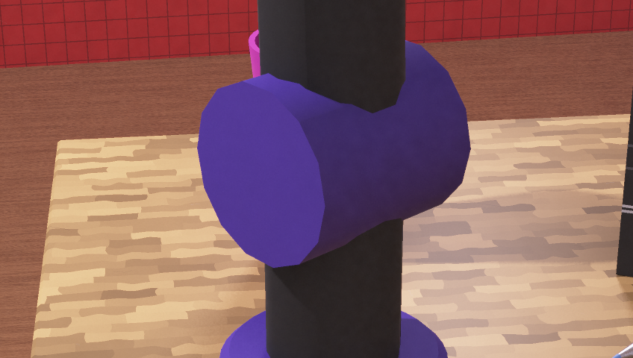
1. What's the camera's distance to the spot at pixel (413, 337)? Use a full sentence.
Judging by eye, the spot at pixel (413, 337) is 23.1 in from the camera.
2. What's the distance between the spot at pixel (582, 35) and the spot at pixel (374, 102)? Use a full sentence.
In the real scene, the spot at pixel (582, 35) and the spot at pixel (374, 102) are separated by 141.0 in, point to point.
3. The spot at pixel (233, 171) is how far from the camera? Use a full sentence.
The distance from the camera to the spot at pixel (233, 171) comes out to 20.9 in.
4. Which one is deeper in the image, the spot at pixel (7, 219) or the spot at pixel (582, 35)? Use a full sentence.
Ranking the spot at pixel (582, 35) and the spot at pixel (7, 219) by depth, the farther comes out as the spot at pixel (582, 35).
